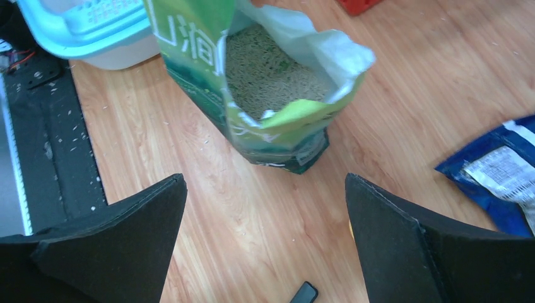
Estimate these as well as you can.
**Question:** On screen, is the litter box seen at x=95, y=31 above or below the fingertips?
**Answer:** Above.

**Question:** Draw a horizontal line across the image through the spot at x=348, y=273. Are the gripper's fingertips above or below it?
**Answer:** Above.

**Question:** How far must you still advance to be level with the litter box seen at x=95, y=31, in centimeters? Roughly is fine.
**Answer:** 26 cm.

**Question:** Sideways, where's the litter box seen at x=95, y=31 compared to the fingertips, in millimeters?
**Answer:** Left by 219 mm.

